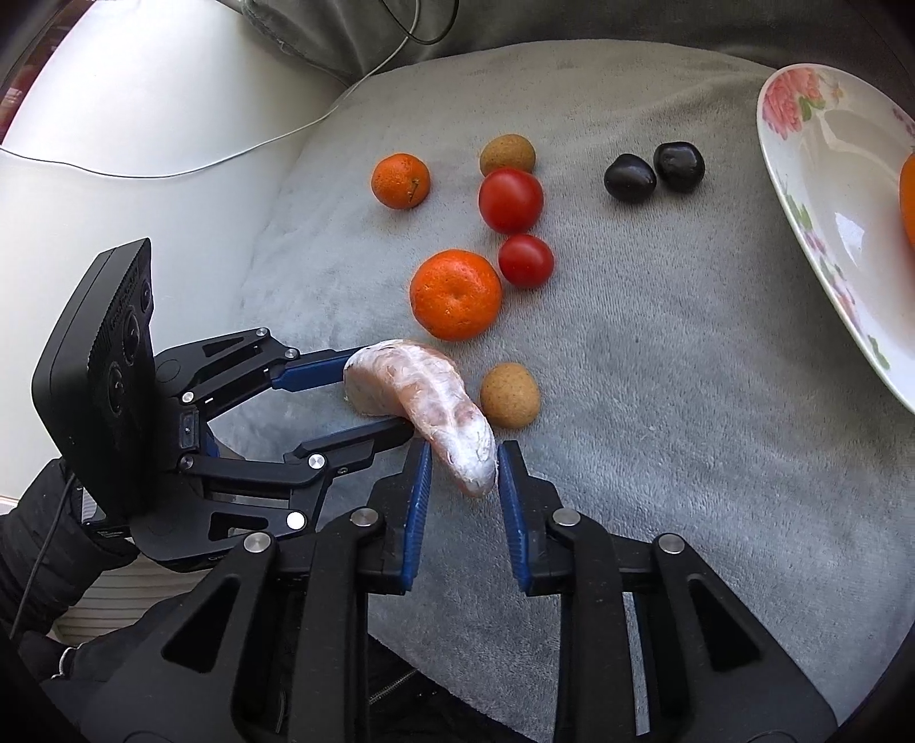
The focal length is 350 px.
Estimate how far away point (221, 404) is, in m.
0.152
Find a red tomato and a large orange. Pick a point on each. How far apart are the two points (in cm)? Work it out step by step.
Red tomato: at (509, 194), depth ≈ 14.6 cm
Large orange: at (456, 290), depth ≈ 14.4 cm
Difference across the image ≈ 5.2 cm
Depth difference = 14.6 - 14.4 = 0.2 cm
Distance = √(difference across the image² + depth difference²) = √(5.2² + 0.2²) = 5.2 cm
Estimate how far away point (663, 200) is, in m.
0.129
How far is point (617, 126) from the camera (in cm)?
14.2
